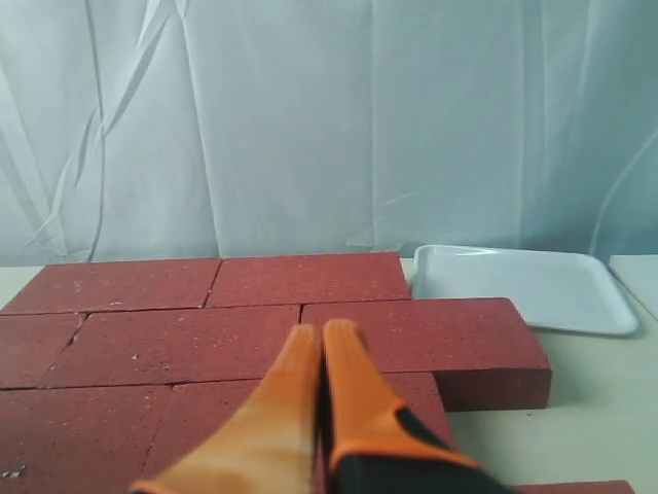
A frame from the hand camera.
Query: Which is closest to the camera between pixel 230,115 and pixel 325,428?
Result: pixel 325,428
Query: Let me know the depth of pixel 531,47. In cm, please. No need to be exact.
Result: 67
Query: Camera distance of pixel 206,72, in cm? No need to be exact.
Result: 69
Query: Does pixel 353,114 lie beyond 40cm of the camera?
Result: yep
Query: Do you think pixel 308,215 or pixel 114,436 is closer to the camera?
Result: pixel 114,436
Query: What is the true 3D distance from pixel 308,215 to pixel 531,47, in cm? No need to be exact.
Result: 38
